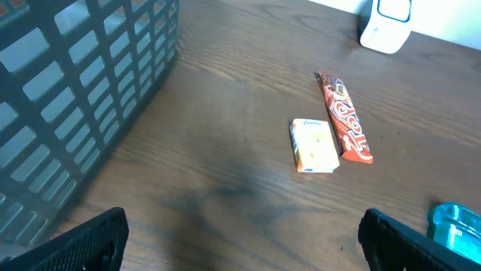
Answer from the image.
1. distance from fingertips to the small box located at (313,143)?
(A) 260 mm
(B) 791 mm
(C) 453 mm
A
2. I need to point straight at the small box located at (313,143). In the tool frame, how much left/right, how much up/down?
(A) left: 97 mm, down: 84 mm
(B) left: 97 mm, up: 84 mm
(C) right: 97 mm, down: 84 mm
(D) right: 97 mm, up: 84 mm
C
